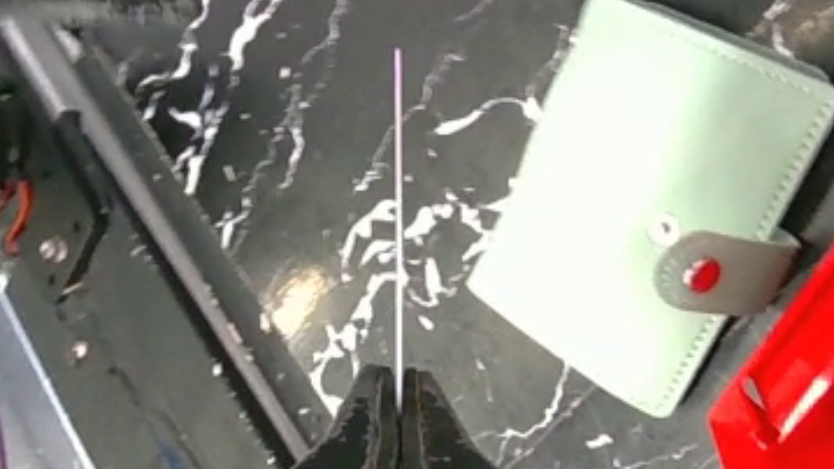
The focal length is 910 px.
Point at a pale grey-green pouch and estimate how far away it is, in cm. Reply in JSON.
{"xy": [674, 142], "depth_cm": 25.2}
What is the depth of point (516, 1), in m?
0.297
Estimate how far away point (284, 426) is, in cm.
39.3
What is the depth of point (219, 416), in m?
0.414
